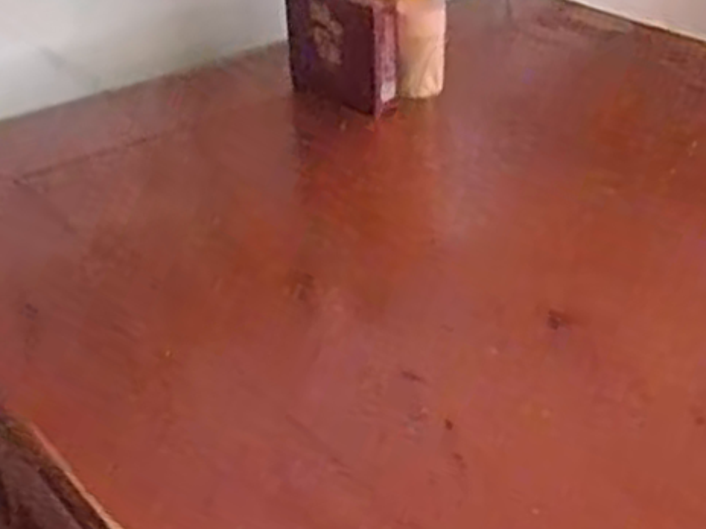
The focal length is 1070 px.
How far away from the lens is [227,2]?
117.6 cm

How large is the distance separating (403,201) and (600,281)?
211 millimetres

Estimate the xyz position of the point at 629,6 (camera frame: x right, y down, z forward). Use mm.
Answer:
(404, -377, 1583)

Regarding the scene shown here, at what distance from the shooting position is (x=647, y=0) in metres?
1.609

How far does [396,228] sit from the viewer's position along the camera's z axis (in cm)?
96.5

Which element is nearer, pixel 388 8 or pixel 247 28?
pixel 388 8

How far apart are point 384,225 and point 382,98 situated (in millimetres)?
113

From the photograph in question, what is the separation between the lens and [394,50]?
94.0 cm

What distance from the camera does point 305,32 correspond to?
0.980 meters

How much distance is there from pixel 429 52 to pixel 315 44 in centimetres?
10.3

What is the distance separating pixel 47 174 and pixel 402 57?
323 millimetres

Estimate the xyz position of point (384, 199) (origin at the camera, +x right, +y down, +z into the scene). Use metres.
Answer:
(0.028, -0.058, 0.967)

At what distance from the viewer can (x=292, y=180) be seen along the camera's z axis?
978 millimetres

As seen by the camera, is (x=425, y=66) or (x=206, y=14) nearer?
(x=425, y=66)

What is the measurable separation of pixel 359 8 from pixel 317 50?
68 millimetres

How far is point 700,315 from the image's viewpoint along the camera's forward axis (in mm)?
1016

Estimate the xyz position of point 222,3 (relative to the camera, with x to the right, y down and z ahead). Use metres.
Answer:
(-0.142, -0.285, 1.174)

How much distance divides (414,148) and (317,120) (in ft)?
0.306

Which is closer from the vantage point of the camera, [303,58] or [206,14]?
[303,58]

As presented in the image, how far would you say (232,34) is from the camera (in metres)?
1.203

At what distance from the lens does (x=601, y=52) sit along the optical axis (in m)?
1.229
